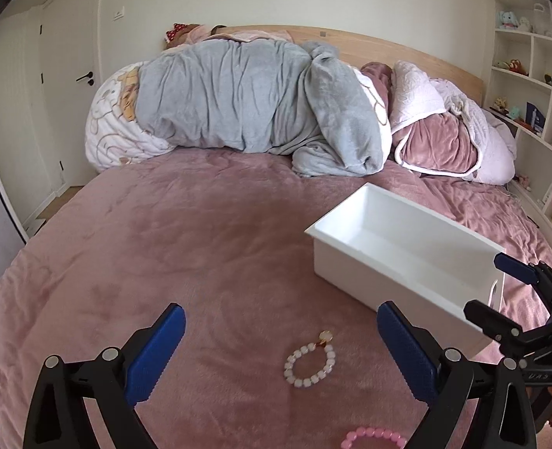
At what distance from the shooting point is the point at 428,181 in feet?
2.417

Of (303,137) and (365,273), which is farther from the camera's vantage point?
(303,137)

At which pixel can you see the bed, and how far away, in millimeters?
(160, 242), 450 millimeters

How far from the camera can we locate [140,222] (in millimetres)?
487

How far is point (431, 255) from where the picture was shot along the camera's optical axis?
1.181ft

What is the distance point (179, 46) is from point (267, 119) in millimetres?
664

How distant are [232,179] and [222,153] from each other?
200 mm

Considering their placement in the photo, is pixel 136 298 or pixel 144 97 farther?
pixel 144 97

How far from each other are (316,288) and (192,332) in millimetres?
199

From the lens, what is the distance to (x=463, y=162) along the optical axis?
684mm

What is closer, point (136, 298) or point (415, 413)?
point (415, 413)

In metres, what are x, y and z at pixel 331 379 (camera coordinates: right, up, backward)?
(0.068, -0.189, -0.243)

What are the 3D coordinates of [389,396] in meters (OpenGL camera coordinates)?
(0.140, -0.208, -0.211)

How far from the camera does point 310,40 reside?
0.938 meters

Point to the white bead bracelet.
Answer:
(310, 360)

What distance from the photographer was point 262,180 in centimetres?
64.6

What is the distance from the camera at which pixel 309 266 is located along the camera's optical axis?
1.309 ft

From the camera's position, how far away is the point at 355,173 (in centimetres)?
63.7

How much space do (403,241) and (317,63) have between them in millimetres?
574
